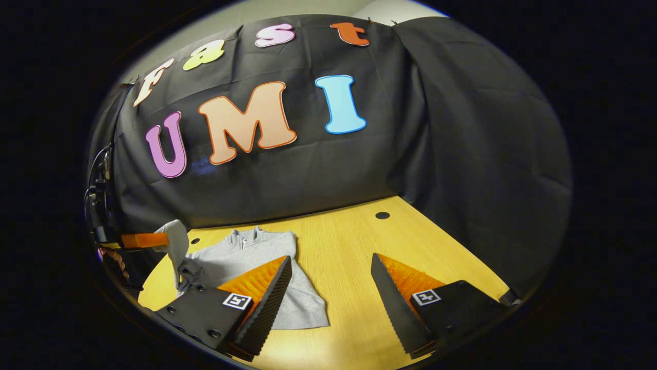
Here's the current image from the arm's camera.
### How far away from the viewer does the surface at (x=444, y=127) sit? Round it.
About 73 centimetres

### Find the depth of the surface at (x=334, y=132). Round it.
About 65 centimetres

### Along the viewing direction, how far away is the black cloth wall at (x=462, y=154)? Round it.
About 66 centimetres

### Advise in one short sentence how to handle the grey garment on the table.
Pinch the fabric gently by an edge and move it slowly so that it doesn't bunch up.

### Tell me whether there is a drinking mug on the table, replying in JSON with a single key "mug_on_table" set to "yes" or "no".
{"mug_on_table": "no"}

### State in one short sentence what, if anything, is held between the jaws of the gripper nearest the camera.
The gripper's jaws are open with nothing held between them.

